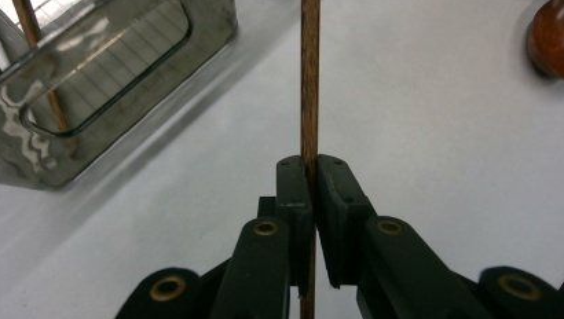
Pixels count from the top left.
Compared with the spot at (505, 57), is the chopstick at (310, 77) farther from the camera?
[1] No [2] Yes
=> [1] No
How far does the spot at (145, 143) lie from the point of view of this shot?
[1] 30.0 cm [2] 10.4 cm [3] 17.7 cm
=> [3] 17.7 cm
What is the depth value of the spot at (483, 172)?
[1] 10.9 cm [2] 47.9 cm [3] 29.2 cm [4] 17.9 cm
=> [4] 17.9 cm
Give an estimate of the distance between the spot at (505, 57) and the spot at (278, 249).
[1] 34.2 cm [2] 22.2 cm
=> [2] 22.2 cm
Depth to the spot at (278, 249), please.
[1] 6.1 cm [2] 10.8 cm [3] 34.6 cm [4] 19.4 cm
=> [1] 6.1 cm
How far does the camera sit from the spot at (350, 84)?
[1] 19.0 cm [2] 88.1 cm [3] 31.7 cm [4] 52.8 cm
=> [1] 19.0 cm
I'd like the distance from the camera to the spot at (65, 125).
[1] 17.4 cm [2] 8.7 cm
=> [1] 17.4 cm
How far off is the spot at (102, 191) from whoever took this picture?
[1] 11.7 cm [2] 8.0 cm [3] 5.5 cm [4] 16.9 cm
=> [4] 16.9 cm
